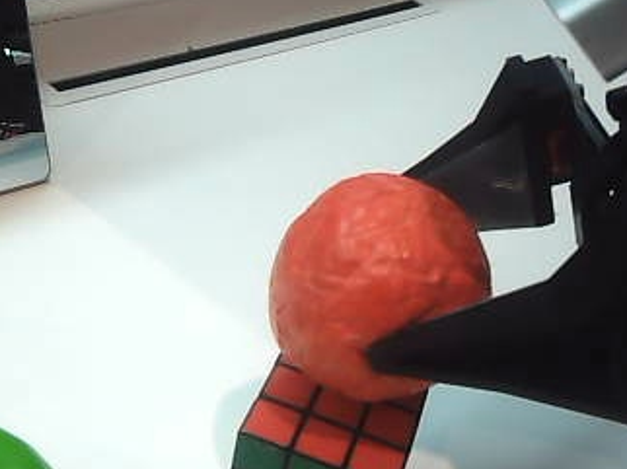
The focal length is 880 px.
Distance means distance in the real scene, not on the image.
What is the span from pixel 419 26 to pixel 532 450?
465mm

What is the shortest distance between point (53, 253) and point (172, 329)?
7.9cm

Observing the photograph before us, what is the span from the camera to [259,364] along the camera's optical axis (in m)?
0.405

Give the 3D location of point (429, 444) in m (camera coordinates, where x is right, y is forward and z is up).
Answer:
(0.051, 0.385, -0.092)

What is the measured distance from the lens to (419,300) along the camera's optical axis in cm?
26.4

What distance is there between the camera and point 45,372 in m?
0.375

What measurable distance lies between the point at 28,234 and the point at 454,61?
40.0 cm

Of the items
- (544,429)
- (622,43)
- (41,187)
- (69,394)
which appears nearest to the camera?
(622,43)

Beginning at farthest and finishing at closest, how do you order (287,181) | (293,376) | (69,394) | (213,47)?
1. (213,47)
2. (287,181)
3. (69,394)
4. (293,376)

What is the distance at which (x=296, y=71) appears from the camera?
2.160ft

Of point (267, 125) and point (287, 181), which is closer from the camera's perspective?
point (287, 181)

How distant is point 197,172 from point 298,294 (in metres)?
0.267

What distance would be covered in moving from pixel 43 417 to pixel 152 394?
4.7cm

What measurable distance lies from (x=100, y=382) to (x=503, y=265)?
24.1cm

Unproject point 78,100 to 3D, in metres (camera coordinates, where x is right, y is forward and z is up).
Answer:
(-0.151, 0.568, 0.086)

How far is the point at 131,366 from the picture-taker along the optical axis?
1.274ft

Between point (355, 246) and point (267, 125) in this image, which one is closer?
point (355, 246)

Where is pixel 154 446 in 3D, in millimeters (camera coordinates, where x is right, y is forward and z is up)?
(-65, 355, -87)

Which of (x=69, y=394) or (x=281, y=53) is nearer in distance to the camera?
(x=69, y=394)

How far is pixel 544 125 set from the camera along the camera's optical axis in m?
0.314

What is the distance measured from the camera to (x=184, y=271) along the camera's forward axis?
449 mm

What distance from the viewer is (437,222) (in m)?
0.274

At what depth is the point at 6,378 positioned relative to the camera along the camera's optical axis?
0.369 meters
